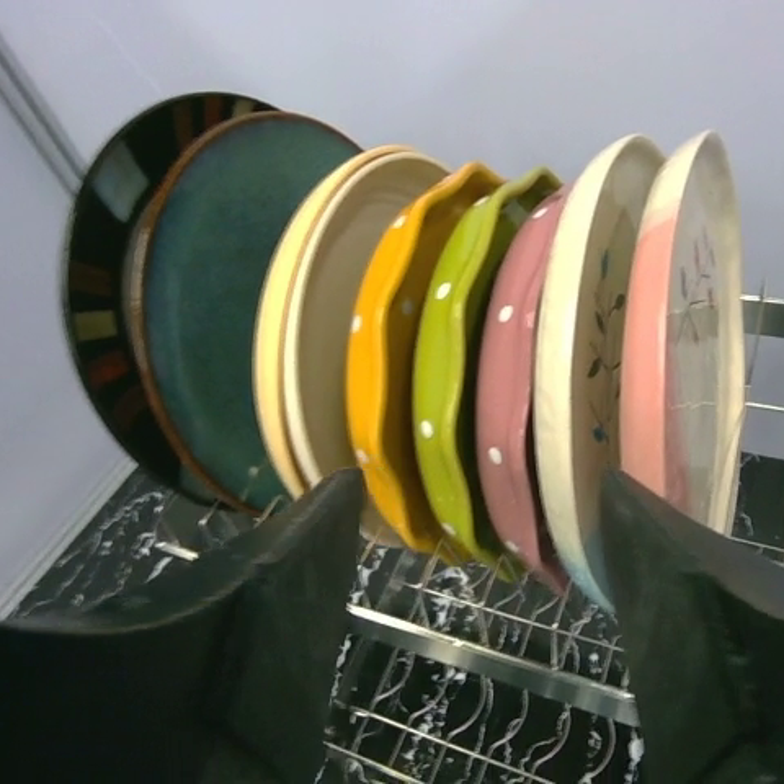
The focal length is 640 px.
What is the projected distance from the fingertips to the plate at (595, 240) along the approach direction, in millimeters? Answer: 97 millimeters
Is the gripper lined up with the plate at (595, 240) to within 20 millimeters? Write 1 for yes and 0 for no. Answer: 0
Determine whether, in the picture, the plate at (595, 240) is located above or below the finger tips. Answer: above
